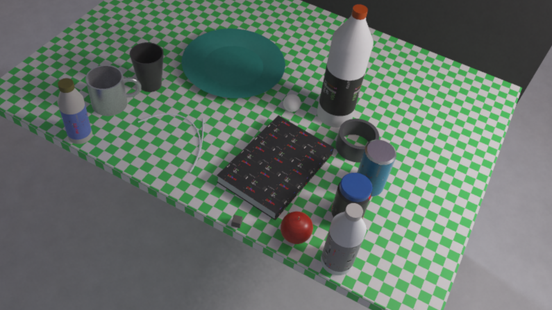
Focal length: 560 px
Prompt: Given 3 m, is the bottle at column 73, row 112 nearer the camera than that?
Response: yes

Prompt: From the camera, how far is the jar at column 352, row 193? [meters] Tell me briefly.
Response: Around 1.08 m.

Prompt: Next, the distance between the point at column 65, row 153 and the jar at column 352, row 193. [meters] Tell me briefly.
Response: Best guess: 1.48 m.

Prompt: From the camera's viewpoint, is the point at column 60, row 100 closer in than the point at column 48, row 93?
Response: yes

